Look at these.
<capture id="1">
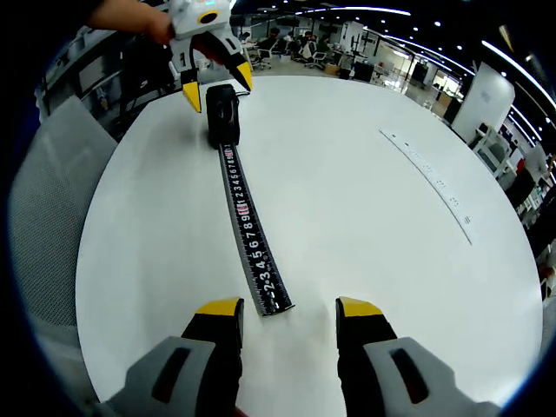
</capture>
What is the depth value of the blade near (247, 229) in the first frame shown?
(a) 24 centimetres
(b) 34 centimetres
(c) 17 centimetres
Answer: c
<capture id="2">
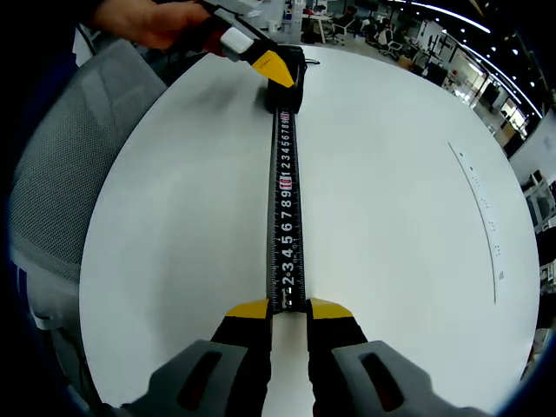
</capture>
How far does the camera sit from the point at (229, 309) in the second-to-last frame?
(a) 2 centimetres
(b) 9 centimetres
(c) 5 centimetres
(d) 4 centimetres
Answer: b
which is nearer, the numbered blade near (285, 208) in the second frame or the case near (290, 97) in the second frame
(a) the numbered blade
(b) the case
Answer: a
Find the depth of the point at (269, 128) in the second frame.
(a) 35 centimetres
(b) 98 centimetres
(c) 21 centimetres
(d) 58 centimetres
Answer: c
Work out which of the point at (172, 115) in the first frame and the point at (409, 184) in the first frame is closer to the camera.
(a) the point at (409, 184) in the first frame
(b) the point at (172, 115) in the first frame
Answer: a
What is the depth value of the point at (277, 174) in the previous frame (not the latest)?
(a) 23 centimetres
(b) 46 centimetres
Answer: a
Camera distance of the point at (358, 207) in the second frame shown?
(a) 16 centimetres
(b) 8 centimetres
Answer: a
